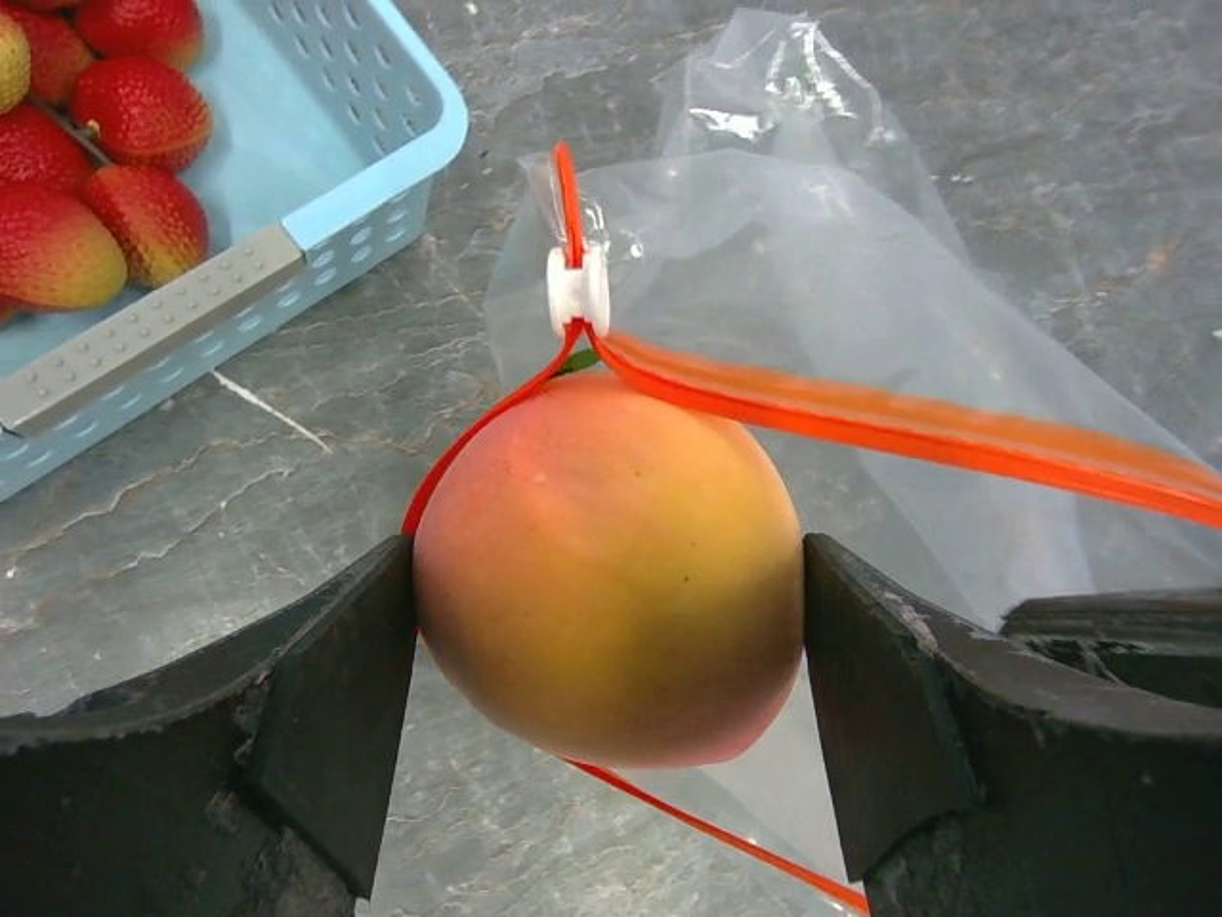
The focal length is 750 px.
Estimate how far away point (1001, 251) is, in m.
0.375
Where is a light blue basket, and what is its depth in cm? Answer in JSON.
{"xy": [358, 96], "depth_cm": 25.3}
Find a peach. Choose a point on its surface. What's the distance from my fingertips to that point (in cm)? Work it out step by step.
Where the fingertips would meet: at (610, 554), depth ≈ 14.9 cm
Peach: at (608, 564), depth ≈ 11.5 cm
Ahead = object depth - fingertip depth = 11.5 - 14.9 = -3.4 cm
Right of the fingertips ≈ 0.0 cm
Down from the fingertips ≈ -0.3 cm
Distance = √(ahead² + right² + down²) = √((-3.4)² + 0.0² + (-0.3)²) = 3.4 cm
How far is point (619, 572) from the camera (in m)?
0.114
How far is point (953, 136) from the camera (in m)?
0.379
